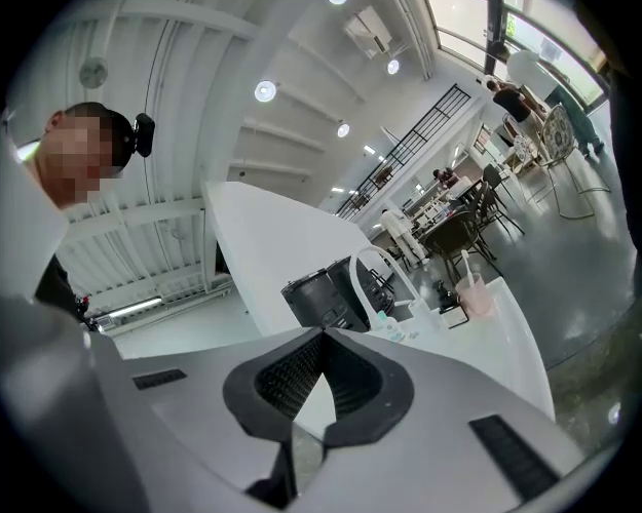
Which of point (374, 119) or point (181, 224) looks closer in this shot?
point (181, 224)

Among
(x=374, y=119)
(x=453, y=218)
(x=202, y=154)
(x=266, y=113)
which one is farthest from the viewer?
(x=374, y=119)

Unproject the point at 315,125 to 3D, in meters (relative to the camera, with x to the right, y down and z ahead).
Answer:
(-0.179, -4.294, 4.172)

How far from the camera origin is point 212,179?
1.338m

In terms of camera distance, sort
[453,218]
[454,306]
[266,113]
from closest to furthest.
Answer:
1. [454,306]
2. [453,218]
3. [266,113]

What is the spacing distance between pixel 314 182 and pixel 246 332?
226.09 inches

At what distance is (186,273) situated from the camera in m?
2.540

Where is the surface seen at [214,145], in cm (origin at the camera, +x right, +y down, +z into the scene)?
(-95.9, -98.9, 104.1)

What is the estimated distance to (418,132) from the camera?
363.8 cm

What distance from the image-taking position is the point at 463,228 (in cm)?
98.1

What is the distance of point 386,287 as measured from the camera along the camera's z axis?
10.327 feet

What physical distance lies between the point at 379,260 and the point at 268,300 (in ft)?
11.921

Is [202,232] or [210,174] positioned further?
[202,232]

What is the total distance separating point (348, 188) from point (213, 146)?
571.3cm

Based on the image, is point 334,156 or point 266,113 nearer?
point 266,113

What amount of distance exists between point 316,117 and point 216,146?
4.549 m

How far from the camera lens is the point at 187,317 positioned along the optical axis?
2988mm

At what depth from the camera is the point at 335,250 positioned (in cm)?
292.3

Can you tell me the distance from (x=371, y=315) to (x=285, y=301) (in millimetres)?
987

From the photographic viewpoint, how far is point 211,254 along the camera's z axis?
237.1 centimetres

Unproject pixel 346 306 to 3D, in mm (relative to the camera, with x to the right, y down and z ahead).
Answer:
(289, 564, 1700)

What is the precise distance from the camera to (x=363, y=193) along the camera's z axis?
573.6 cm

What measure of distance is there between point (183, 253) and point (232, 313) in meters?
2.025
